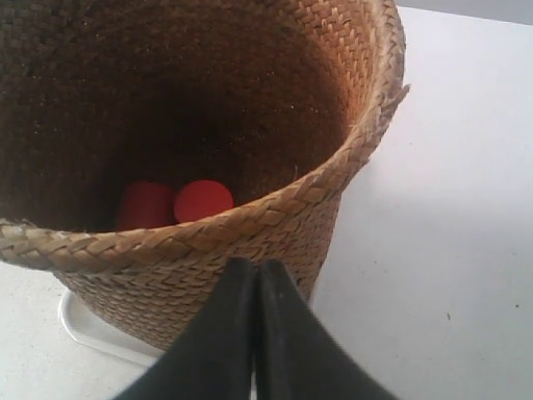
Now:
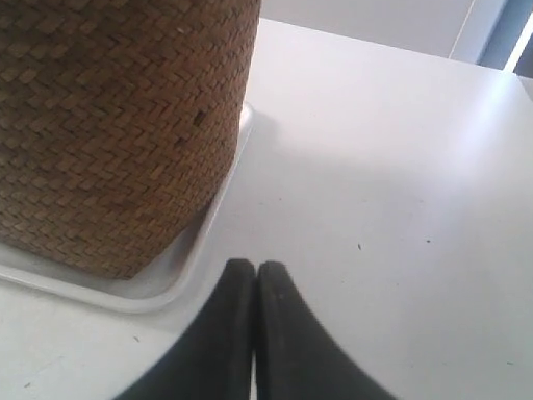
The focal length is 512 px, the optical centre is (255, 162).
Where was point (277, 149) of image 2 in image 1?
[372, 198]
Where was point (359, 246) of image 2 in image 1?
[449, 316]
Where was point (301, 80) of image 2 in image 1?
hidden
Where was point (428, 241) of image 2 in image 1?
[517, 305]
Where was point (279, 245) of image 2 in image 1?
[374, 320]
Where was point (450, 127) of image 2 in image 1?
out of view
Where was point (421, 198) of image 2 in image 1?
[514, 251]
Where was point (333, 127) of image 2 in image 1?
[429, 161]
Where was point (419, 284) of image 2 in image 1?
[502, 360]
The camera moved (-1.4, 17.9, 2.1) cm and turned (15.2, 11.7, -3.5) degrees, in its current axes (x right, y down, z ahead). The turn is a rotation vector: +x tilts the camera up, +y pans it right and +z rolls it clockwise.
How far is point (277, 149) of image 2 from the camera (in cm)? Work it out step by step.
Match in image 1: (372, 198)
Lens distortion: small
With the camera's turn undone = (372, 198) rotated by (-15.2, -11.7, 3.5) degrees = (262, 342)
Shift in y = 342 - 149 = 193 px
Pixels from centre = 342 - 162 = 180 px
Depth = (focal length * move down - pixels from centre * move ahead) / shift = (512 * 17.9 - 180 * 2.1) / 193 = (9164.8 - 378) / 193 = 8786.8 / 193 = 45.5 cm
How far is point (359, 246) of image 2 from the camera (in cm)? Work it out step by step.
Match in image 1: (449, 316)
Lens distortion: small
With the camera's turn undone = (449, 316) rotated by (-15.2, -11.7, 3.5) degrees = (338, 477)
Shift in y = 477 - 246 = 231 px
Pixels from centre = 477 - 162 = 315 px
Depth = (focal length * move down - pixels from centre * move ahead) / shift = (512 * 17.9 - 315 * 2.1) / 231 = (9164.8 - 661.5) / 231 = 8503.3 / 231 = 36.8 cm
